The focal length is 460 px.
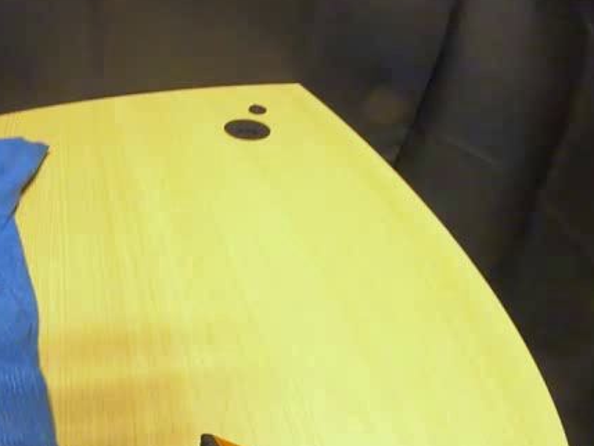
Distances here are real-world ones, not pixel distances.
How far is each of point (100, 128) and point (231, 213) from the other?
0.786 ft

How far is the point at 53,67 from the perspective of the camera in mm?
493

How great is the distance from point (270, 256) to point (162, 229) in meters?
0.09

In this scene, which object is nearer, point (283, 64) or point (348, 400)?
point (348, 400)

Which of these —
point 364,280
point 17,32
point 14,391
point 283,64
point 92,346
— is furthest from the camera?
point 283,64

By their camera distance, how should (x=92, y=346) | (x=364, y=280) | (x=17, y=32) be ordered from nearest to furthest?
(x=92, y=346) < (x=364, y=280) < (x=17, y=32)

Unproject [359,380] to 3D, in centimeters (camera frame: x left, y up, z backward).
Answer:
(-4.8, -10.9, -27.4)

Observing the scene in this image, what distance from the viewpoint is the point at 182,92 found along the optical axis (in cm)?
60.5

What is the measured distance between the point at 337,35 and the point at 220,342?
570 mm

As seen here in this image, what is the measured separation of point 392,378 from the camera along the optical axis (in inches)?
11.10

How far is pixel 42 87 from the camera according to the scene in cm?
50.5

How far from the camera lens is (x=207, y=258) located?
1.095ft

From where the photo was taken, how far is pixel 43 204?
357 mm

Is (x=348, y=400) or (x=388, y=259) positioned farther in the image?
(x=388, y=259)

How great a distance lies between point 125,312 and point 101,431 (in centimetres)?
9.7

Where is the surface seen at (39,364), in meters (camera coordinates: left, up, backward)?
(0.150, -0.098, -0.221)

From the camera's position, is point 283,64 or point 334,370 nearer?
point 334,370

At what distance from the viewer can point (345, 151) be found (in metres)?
0.53

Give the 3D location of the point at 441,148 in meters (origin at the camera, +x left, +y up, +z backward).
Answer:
(-0.284, 0.155, -0.800)

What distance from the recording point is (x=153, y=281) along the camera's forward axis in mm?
303

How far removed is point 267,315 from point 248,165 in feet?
0.71

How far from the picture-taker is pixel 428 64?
0.75 metres

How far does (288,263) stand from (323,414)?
0.452 ft
